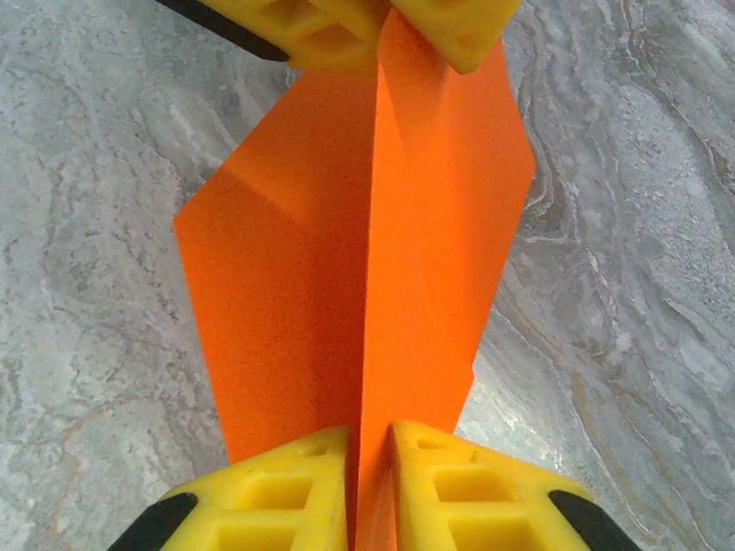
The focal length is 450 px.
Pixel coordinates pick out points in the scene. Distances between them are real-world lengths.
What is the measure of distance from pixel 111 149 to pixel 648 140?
9.13 inches

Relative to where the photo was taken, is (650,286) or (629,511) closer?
(629,511)

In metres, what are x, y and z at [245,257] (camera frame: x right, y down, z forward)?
(-0.035, -0.005, 0.127)

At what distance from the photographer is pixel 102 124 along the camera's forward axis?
136 mm

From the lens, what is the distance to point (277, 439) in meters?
0.11

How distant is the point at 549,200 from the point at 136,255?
15.0 centimetres

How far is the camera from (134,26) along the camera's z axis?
154mm

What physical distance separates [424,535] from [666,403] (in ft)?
0.46

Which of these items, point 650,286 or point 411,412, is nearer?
point 411,412

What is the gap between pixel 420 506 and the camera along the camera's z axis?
61 millimetres

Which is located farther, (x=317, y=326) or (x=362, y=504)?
(x=317, y=326)

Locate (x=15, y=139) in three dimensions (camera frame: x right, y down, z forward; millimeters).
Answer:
(-100, -39, 126)

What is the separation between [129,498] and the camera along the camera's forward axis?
0.327 ft

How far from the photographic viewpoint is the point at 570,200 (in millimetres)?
183

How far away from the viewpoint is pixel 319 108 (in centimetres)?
15.1

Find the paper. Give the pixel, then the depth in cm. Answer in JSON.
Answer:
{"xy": [300, 264], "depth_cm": 13.1}

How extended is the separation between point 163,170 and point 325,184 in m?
0.05

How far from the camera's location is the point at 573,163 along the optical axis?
194 millimetres
